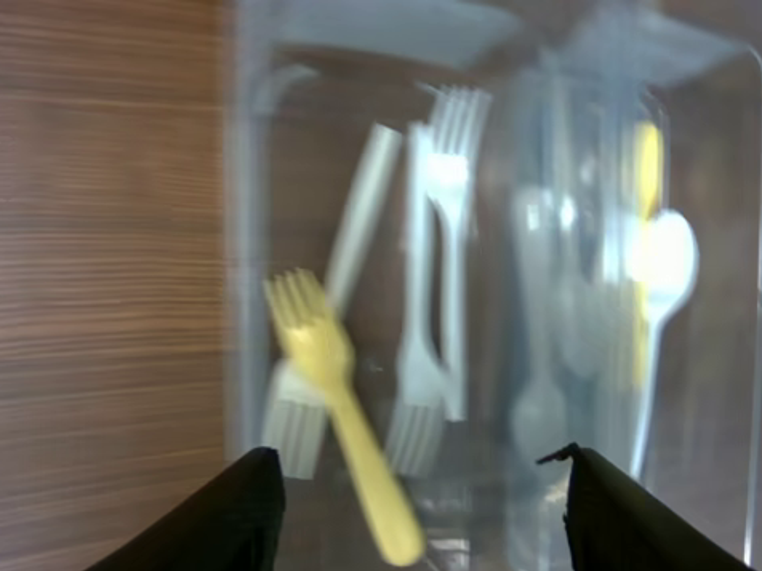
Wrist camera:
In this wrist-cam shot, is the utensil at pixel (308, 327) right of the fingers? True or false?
false
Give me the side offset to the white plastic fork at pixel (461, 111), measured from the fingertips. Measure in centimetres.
right 1.8 centimetres
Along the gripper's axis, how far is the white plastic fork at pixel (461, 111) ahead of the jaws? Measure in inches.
8.5 inches
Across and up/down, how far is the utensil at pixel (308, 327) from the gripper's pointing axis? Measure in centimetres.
left 5.7 centimetres; down 5.3 centimetres
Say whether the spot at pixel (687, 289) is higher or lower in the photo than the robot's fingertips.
higher
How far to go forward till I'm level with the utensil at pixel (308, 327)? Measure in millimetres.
143 millimetres
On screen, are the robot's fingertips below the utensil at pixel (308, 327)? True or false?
true
